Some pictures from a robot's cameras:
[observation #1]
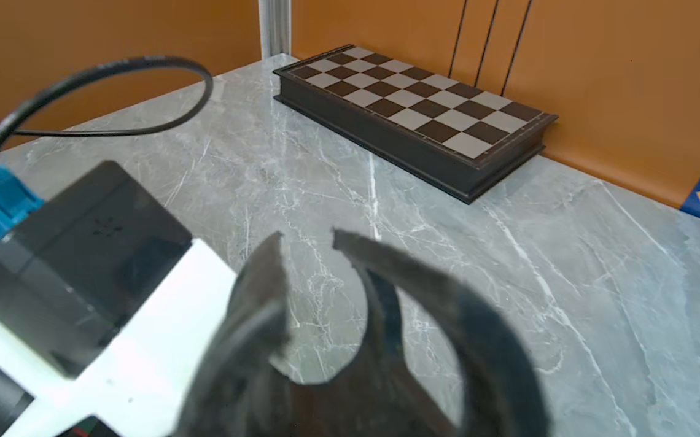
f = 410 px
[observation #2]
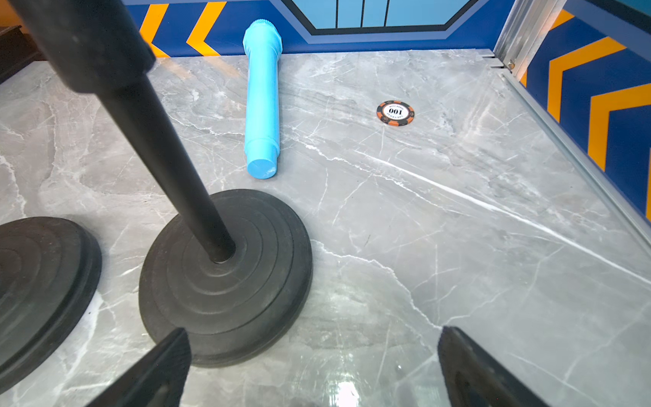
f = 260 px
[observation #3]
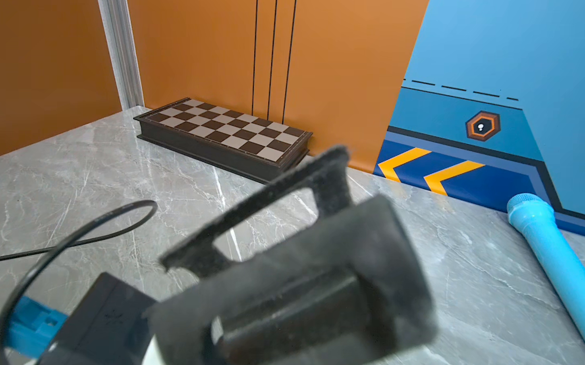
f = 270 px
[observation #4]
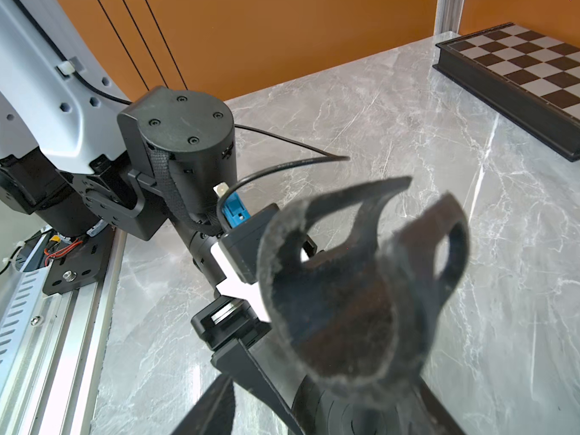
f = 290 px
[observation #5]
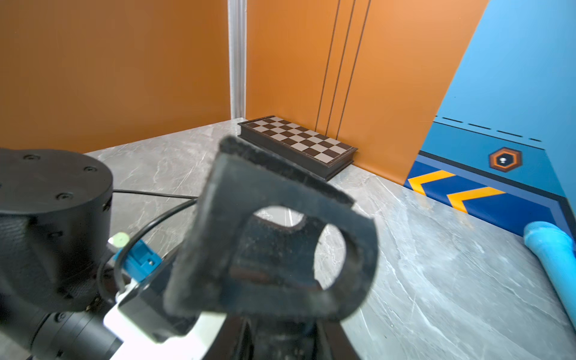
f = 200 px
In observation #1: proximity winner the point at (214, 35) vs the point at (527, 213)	The point at (527, 213)
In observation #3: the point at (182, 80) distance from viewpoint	62.1 centimetres
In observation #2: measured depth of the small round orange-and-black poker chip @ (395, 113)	28.4 centimetres
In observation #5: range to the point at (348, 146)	54.4 centimetres
